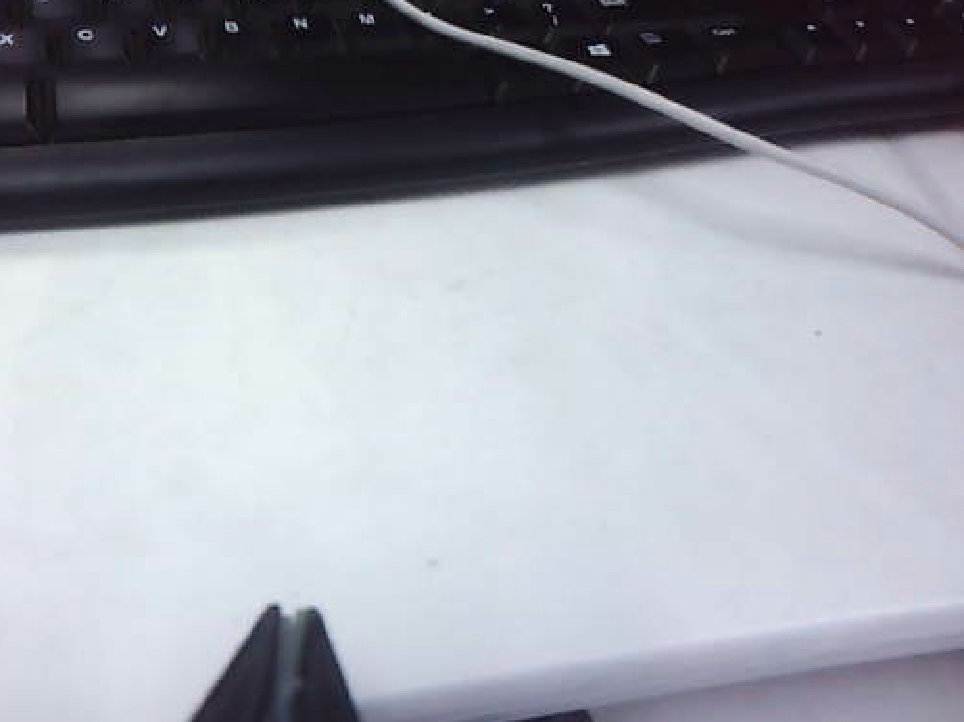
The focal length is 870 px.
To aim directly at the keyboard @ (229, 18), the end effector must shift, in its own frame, up.
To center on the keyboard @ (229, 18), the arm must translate left.
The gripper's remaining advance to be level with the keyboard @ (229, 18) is 17.6 centimetres.
